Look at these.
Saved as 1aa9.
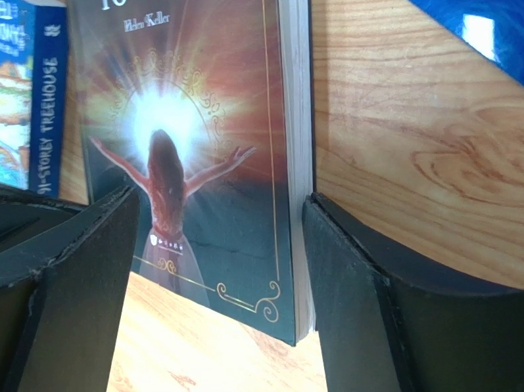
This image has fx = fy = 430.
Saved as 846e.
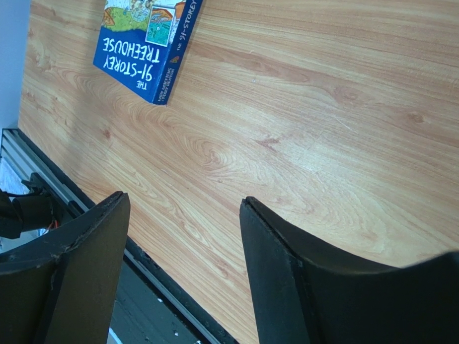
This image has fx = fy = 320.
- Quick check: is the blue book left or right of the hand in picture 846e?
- Left
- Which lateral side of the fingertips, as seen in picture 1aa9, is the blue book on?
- Left
